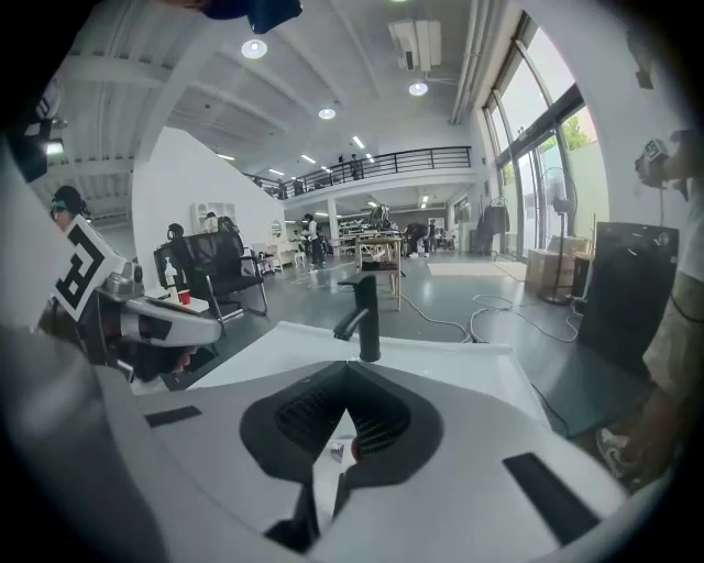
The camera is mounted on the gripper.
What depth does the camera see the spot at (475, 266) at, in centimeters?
284.1 centimeters
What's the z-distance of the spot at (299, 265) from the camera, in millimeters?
4921 millimeters
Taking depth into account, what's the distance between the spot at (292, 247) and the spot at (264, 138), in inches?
203.0 inches
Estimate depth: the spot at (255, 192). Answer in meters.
4.071 meters
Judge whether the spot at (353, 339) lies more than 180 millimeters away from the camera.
yes
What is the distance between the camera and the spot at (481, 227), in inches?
144.4 inches
